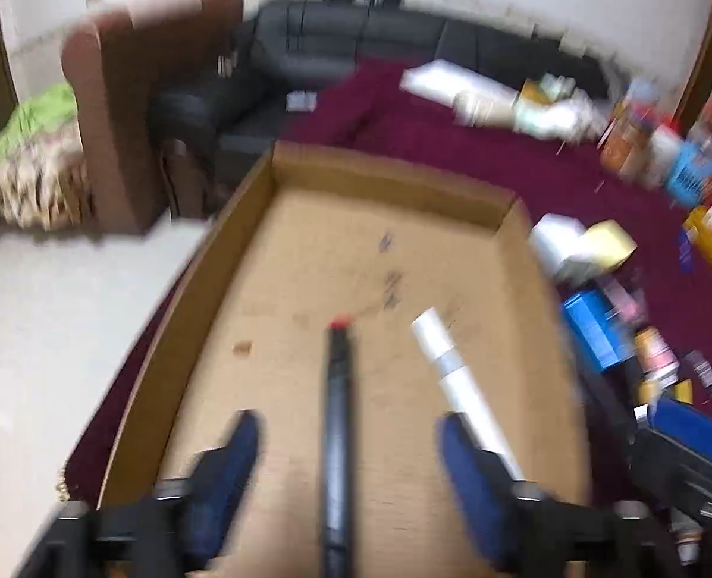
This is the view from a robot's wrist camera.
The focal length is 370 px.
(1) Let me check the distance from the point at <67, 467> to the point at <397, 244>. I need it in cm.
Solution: 26.9 centimetres.
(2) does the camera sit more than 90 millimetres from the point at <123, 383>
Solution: Yes.
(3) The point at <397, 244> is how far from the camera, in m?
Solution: 0.273 metres.
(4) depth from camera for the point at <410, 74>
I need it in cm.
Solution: 64.1 centimetres.
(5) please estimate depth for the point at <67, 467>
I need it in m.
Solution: 0.138 metres.
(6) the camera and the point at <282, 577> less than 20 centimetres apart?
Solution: Yes.
